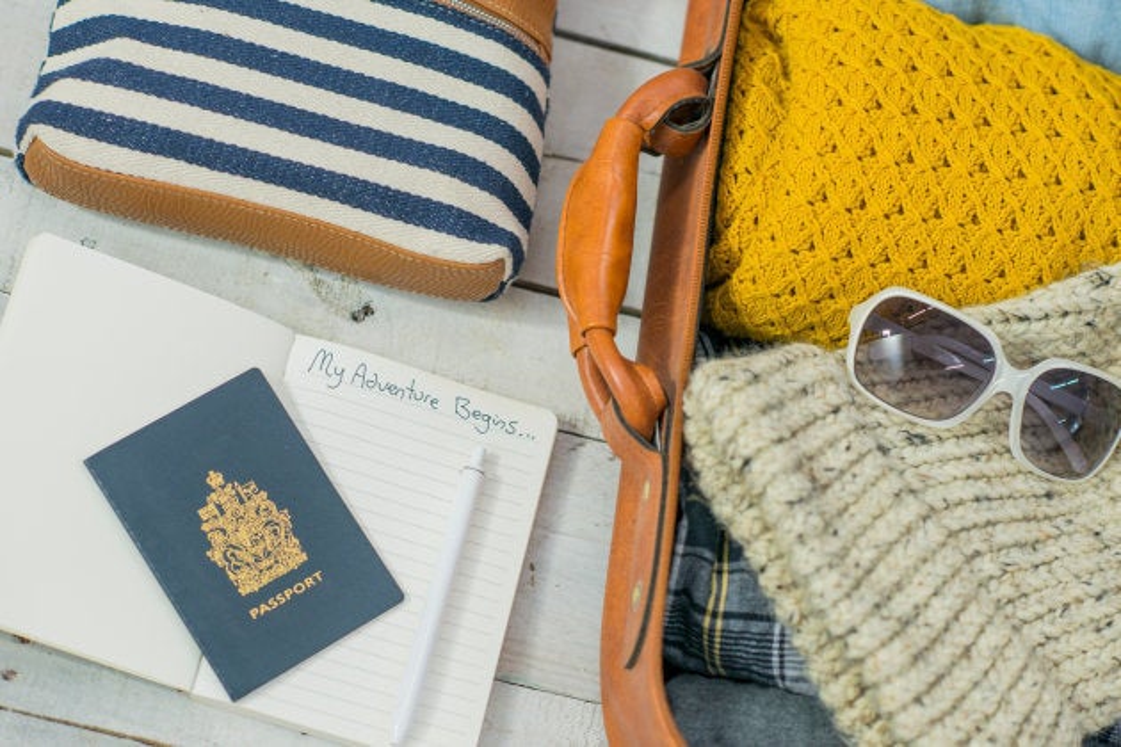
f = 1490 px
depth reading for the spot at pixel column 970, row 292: 64.9cm
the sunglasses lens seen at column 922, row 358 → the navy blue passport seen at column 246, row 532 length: 31.0cm
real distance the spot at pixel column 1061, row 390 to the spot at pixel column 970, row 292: 5.7cm
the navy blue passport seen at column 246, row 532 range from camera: 67.8cm
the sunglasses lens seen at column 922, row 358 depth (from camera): 62.8cm
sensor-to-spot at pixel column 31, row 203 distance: 71.7cm
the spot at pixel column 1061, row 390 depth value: 63.8cm
